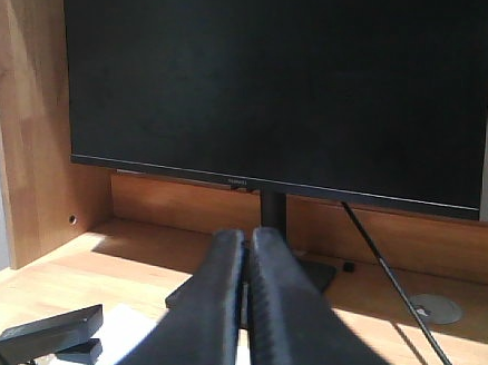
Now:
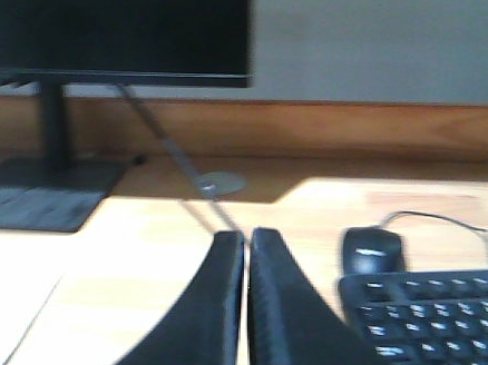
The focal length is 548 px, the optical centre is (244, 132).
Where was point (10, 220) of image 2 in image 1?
hidden
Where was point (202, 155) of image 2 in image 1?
[413, 270]
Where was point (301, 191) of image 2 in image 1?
out of view
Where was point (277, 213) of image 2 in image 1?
out of view
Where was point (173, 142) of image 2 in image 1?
[383, 253]
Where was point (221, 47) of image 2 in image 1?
[449, 173]
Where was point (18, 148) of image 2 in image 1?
hidden
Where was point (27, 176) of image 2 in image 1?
hidden
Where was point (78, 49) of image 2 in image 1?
[306, 162]
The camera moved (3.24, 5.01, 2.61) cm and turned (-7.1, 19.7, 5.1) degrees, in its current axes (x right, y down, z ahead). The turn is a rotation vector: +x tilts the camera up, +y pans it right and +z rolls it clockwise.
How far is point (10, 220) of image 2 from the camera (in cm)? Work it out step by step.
In image 1: hidden, so can't triangulate
Estimated depth ≈ 60.4 cm
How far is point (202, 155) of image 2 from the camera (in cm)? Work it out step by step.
In image 1: (413, 270)
Lens distortion: small
With the camera's turn undone = (413, 270) rotated by (7.1, -19.7, -5.1) degrees = (226, 188)
Parallax in y = 188 - 155 = 33 px
Pixels from centre = 188 - 132 = 56 px
Depth = (focal length × move down - pixels from centre × move ahead) / parallax = (548 × 5.01 - 56 × 2.61) / 33 = (2745.48 - 146.16) / 33 = 2599.32 / 33 = 78.8 cm
